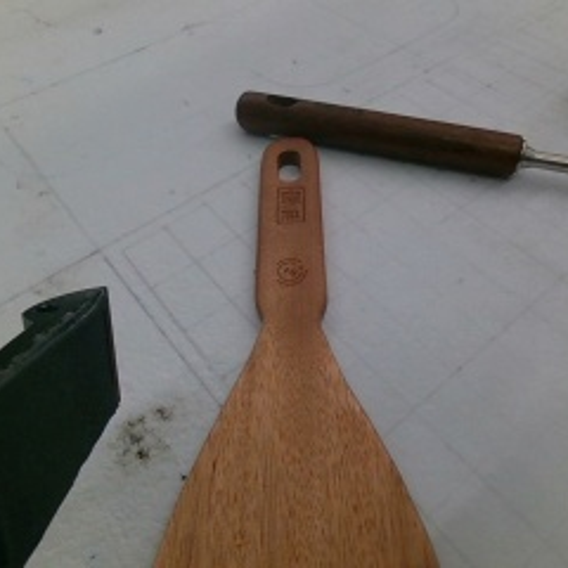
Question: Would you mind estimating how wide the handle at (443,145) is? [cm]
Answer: My estimate is 1.7 cm.

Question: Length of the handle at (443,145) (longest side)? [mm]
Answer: 124 mm or so.

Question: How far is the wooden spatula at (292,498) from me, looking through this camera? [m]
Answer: About 0.137 m.

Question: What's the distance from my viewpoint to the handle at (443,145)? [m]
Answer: The depth is 0.217 m.

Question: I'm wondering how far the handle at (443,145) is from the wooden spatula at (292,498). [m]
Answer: The distance is about 0.155 m.

